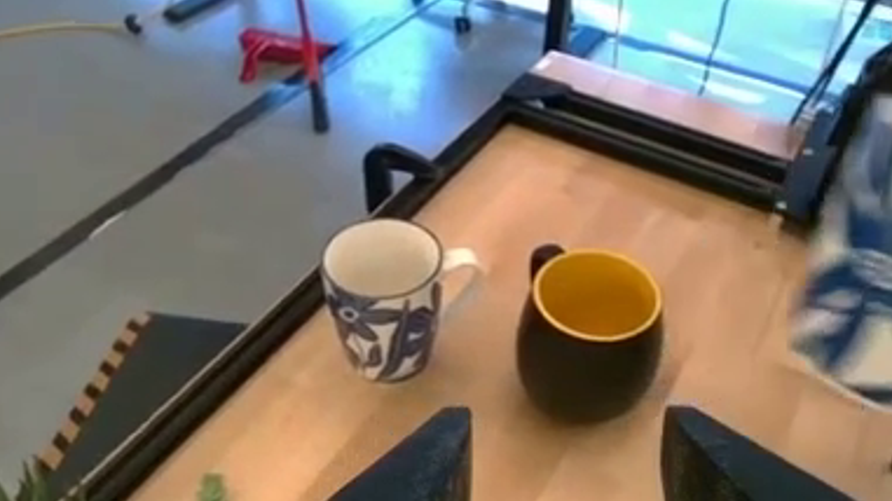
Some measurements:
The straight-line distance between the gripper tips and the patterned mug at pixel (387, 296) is 43.6 cm.
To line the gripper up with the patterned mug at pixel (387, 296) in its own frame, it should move 8.7 cm to the left and 12.3 cm down.
